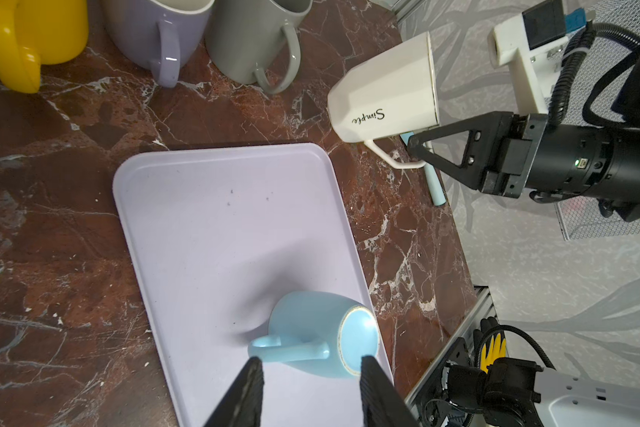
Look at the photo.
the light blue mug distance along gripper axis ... 10.9 cm
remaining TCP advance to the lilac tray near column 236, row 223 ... 20.2 cm
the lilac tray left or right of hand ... Left
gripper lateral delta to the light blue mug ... Right 1.2 cm
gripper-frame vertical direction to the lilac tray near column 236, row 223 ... Down
